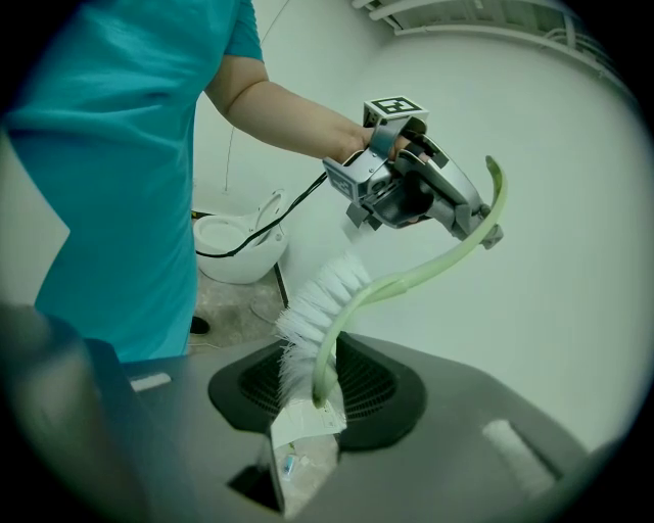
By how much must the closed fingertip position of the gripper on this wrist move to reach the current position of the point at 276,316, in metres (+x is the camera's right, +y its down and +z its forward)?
(-0.397, 0.420, 1.093)

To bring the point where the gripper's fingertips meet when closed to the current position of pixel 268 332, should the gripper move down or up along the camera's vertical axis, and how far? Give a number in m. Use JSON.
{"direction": "down", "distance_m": 0.521}

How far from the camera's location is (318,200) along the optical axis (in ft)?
3.66

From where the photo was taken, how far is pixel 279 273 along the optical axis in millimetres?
1405

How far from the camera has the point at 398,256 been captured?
655 millimetres

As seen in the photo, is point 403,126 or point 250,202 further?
point 250,202

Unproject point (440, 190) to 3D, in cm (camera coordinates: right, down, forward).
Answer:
(13.0, -7.7, 14.1)

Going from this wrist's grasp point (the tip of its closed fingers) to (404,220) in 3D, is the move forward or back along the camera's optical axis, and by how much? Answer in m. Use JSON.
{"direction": "forward", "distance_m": 0.081}

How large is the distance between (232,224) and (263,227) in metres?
0.29

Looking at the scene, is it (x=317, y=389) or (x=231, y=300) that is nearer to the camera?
(x=317, y=389)

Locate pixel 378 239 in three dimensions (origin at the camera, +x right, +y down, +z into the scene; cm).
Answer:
(26.4, -9.7, 73.6)

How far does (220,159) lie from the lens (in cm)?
109.4

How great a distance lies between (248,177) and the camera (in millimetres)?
1307

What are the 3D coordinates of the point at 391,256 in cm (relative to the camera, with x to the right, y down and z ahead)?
(30.8, -1.0, 67.8)

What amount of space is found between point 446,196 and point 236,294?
1.32 m

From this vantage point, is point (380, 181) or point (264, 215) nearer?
point (380, 181)

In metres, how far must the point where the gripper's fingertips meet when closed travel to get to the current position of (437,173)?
0.19

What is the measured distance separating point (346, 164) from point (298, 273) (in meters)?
1.09

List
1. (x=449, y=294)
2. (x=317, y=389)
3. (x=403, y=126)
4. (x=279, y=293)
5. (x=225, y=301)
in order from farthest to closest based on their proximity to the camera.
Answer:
(x=279, y=293), (x=225, y=301), (x=449, y=294), (x=403, y=126), (x=317, y=389)

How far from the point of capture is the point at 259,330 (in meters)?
1.07

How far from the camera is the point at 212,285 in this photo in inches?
40.45

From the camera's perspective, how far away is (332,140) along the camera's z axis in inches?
7.01

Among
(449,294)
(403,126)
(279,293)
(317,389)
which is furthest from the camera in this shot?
(279,293)

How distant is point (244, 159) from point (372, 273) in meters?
1.46

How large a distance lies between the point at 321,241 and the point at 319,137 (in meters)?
0.87

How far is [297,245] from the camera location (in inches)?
49.54

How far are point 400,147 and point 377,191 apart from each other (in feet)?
0.20
